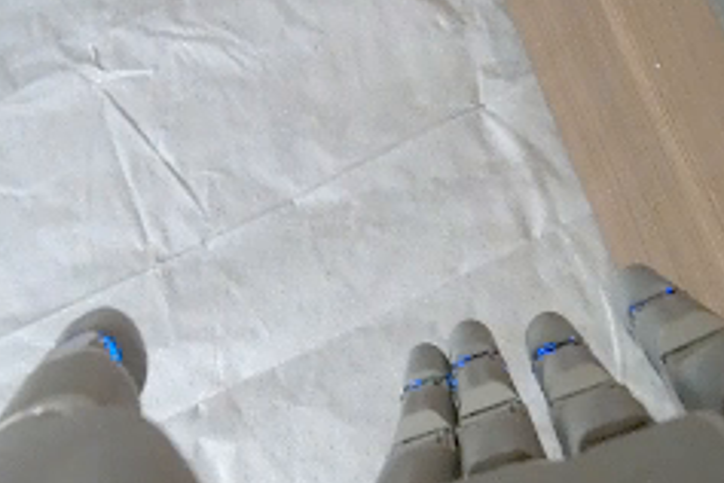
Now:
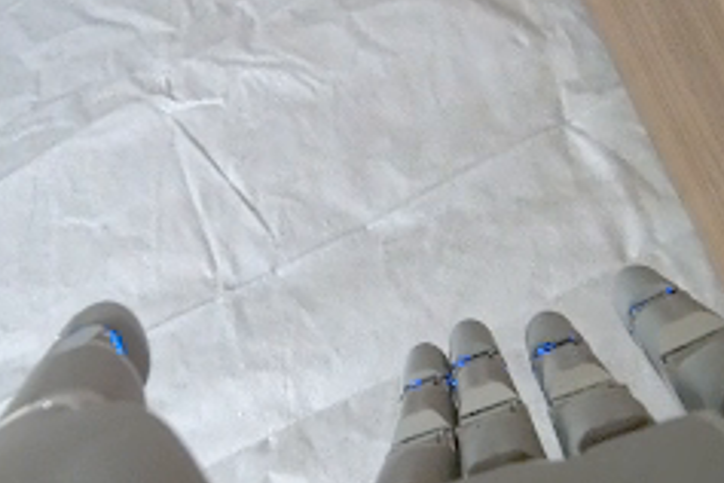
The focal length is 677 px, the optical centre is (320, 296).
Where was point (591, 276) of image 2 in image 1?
[500, 255]
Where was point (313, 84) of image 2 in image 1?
[242, 58]
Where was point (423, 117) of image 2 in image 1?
[348, 96]
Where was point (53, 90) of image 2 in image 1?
out of view
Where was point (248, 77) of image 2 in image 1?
[178, 50]
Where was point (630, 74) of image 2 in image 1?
[539, 64]
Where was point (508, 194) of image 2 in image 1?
[426, 173]
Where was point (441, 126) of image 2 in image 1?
[365, 106]
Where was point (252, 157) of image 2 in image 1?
[181, 130]
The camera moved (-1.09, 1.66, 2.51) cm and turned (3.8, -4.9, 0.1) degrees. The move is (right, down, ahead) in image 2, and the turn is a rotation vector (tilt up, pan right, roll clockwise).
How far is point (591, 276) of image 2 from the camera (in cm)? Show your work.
Match in image 1: (500, 255)
Lens distortion: small
With the camera's turn undone = (500, 255) rotated by (-3.8, 4.9, -0.1) degrees = (563, 299)
Shift in x = 563 - 591 = -28 px
Pixels from centre = 563 - 320 = 243 px
Depth = (focal length * move right - pixels from centre * move ahead) / shift = (677 * (-1.09) - 243 * 2.51) / (-28) = (-737.93 - 609.93) / (-28) = -1347.86 / (-28) = 48.1 cm
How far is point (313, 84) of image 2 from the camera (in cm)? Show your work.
Match in image 1: (242, 58)
Lens distortion: small, but non-square pixels can throw off triangulation
Estimated depth ~ 57.5 cm
